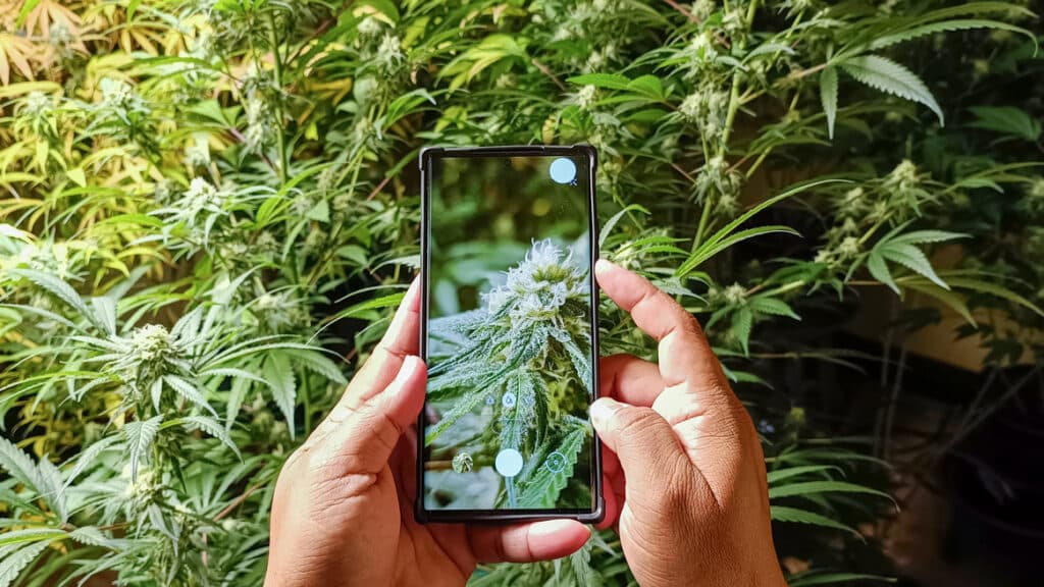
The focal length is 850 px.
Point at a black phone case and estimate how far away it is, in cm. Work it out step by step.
Location: (423, 341)
Endpoints: (502, 148), (505, 520)
Size in the image = √((505 - 502)² + (520 - 148)²) = 372 px
Physical size ≈ 16.4 cm
Distance = focal length · physical size / size in the image = 850 · 16.4 / 372 = 37.5 cm
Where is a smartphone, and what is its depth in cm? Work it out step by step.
Location: (510, 336)
Endpoints: (510, 149), (510, 518)
Size in the image = 518 - 149 = 369 px
Physical size ≈ 16.7 cm
Distance = focal length · physical size / size in the image = 850 · 16.7 / 369 = 38.5 cm
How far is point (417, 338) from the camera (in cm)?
39.8
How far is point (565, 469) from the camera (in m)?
0.38
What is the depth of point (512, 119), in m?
0.53
